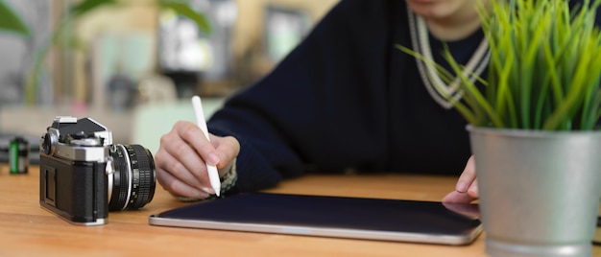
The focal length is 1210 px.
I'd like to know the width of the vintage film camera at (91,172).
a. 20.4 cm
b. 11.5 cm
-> b. 11.5 cm
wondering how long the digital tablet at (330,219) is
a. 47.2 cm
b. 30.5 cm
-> b. 30.5 cm
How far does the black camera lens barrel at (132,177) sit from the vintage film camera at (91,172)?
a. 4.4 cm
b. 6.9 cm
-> b. 6.9 cm
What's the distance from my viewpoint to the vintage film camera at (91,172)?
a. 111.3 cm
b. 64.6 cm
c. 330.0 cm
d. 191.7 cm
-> a. 111.3 cm
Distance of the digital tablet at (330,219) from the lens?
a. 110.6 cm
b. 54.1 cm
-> a. 110.6 cm
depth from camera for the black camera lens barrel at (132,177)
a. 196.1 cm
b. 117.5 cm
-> b. 117.5 cm
